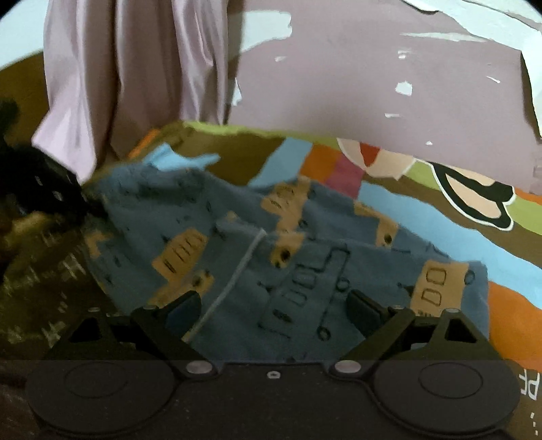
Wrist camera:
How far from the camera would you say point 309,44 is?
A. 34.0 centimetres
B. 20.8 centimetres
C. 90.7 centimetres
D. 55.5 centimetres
A. 34.0 centimetres
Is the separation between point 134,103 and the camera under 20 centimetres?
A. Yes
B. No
B. No
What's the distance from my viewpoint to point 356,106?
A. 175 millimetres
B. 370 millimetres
B. 370 millimetres
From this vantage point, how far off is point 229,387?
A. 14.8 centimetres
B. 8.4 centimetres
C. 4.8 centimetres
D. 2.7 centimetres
C. 4.8 centimetres
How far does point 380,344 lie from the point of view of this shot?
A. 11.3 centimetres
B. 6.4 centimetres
B. 6.4 centimetres
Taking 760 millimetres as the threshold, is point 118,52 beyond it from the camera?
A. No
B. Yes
A. No
